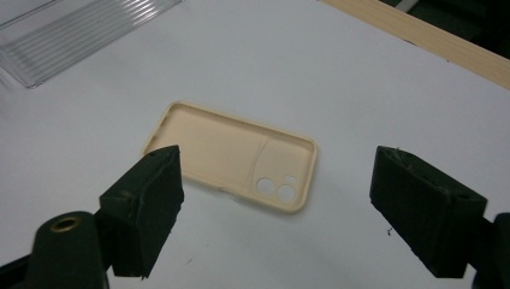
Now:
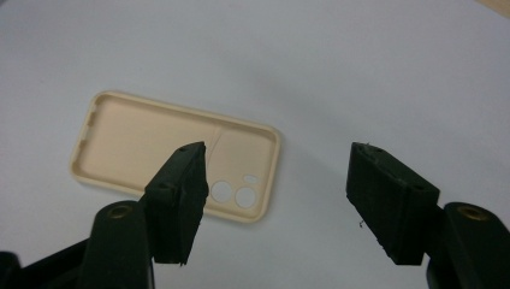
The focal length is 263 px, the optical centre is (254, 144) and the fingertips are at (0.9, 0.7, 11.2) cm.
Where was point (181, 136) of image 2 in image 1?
[233, 140]
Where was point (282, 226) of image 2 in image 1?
[318, 221]
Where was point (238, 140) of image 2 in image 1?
[282, 147]
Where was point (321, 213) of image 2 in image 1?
[353, 213]
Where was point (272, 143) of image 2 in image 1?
[310, 152]
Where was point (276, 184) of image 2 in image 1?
[313, 184]
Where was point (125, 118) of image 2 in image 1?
[191, 123]
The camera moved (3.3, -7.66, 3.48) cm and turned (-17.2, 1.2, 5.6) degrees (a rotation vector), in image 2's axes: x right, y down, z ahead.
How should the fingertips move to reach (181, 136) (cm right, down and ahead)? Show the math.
Match in image 1: (233, 140)
Lens distortion: small
Corrected for the turn = (233, 140) rotated by (17.2, -1.2, -5.6) degrees = (222, 61)
Disparity in y = 61 - 136 = -75 px
Pixels from centre = 61 - 144 = -83 px
Depth = (focal length * move down - pixels from centre * move ahead) / disparity = (263 * (-7.66) - (-83) * 3.48) / (-75) = (-2014.58 - (-288.84)) / (-75) = -1725.74 / (-75) = 23.0 cm
Right of the camera = (x - centre x) * depth / focal length = (181 - 254) * 23.0 / 263 = -6.4 cm
Down from the camera = (y - centre y) * depth / focal length = (136 - 144) * 23.0 / 263 = -0.7 cm
From the fingertips = (right, down, depth) - fingertips = (-6.4, -0.7, 23.0) - (0.9, 0.7, 11.2) = (-7.3, -1.4, 11.8) cm
If I closed now, would that point be between the fingertips? no
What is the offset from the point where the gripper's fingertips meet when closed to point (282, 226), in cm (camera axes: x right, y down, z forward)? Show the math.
Match in image 1: (318, 221)
Lens distortion: small
Corrected for the turn = (318, 221) rotated by (17.2, -1.2, -5.6) degrees = (313, 134)
Disparity in y = 134 - 226 = -92 px
Pixels from centre = 134 - 144 = -10 px
Depth = (focal length * move down - pixels from centre * move ahead) / disparity = (263 * (-7.66) - (-10) * 3.48) / (-92) = (-2014.58 - (-34.8)) / (-92) = -1979.78 / (-92) = 21.5 cm
Right of the camera = (x - centre x) * depth / focal length = (282 - 254) * 21.5 / 263 = 2.3 cm
Down from the camera = (y - centre y) * depth / focal length = (226 - 144) * 21.5 / 263 = 6.7 cm
From the fingertips = (right, down, depth) - fingertips = (2.3, 6.7, 21.5) - (0.9, 0.7, 11.2) = (1.4, 6.0, 10.3) cm
If I closed now, would that point be between the fingertips? no
